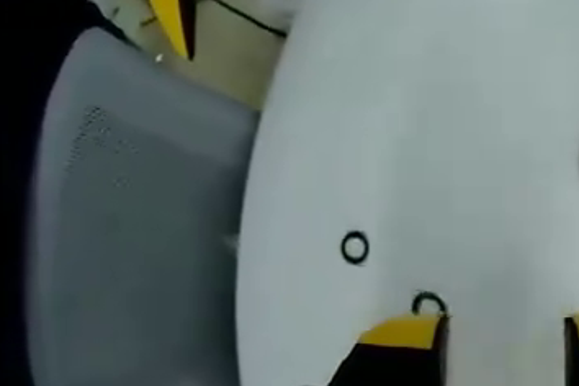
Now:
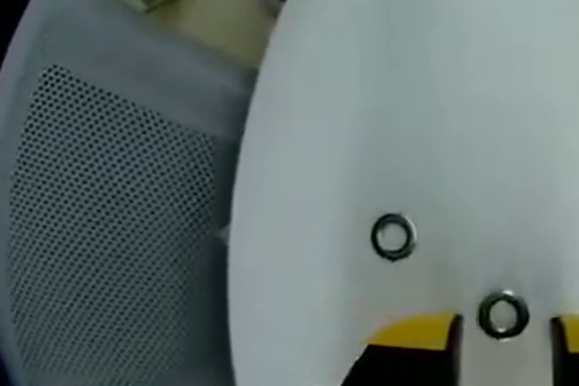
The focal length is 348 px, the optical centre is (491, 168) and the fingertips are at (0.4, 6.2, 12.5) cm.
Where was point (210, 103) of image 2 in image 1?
[220, 139]
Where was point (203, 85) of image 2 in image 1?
[215, 125]
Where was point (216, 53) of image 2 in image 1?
[226, 97]
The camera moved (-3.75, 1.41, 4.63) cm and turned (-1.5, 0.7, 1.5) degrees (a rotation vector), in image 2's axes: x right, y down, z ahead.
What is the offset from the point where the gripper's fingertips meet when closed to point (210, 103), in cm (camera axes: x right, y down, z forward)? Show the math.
In image 1: (220, 139)
Lens distortion: too large to triangulate
Estimated depth ≈ 14.4 cm
Right of the camera ≈ -15.7 cm
Down from the camera ≈ -3.6 cm
From the fingertips = (right, down, depth) - fingertips = (-15.7, -3.6, 14.4) - (0.4, 6.2, 12.5) = (-16.1, -9.8, 1.9) cm
Would closing now pinch that exact spot? no
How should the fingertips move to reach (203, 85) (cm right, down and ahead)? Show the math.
In image 1: (215, 125)
Lens distortion: too large to triangulate
Estimated depth ≈ 14.0 cm
Right of the camera ≈ -16.1 cm
Down from the camera ≈ -4.6 cm
From the fingertips = (right, down, depth) - fingertips = (-16.1, -4.6, 14.0) - (0.4, 6.2, 12.5) = (-16.5, -10.8, 1.5) cm
Would closing now pinch that exact spot? no
